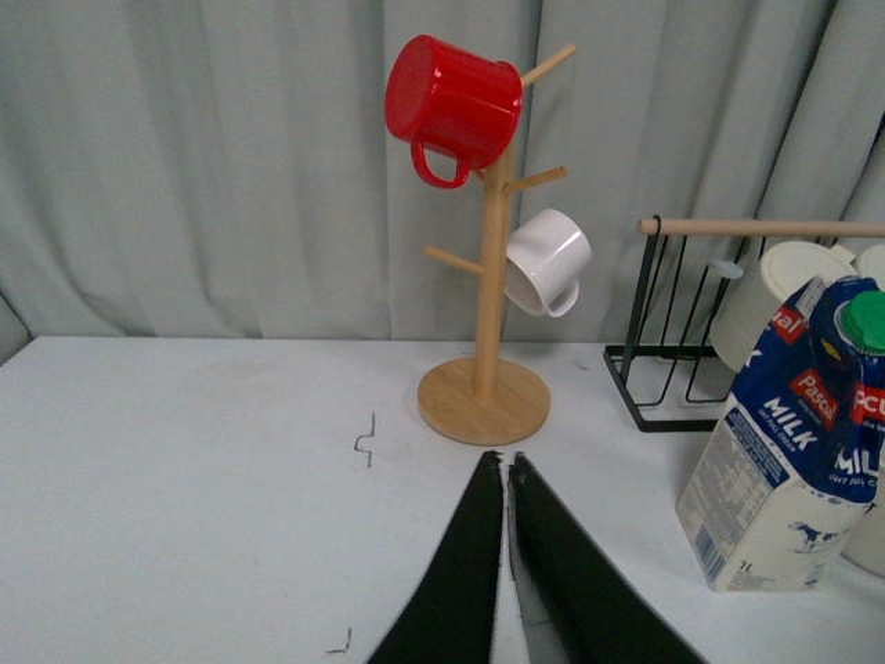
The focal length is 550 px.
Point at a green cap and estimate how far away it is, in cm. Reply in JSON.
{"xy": [864, 311], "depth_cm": 27.2}
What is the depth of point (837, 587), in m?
0.367
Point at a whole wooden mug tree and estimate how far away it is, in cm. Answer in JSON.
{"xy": [480, 400], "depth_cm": 51.5}
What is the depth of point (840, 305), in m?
0.284
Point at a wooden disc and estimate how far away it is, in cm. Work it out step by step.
Position in the image: (505, 418)
Edge pixels: (417, 396), (549, 408)
Size in pixels = sqrt((549 - 417)**2 + (408 - 396)**2) = 133 px
Real size ~ 12.3 cm
Depth = focal length * real size / size in pixels = 550 * 12.3 / 133 = 50.9 cm
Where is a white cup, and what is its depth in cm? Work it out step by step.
Position in the image: (548, 249)
Edge pixels: (528, 311), (562, 213)
Size in pixels = sqrt((562 - 528)**2 + (311 - 213)**2) = 104 px
Real size ~ 9.0 cm
Depth = focal length * real size / size in pixels = 550 * 9.0 / 104 = 47.6 cm
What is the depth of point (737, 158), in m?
0.482
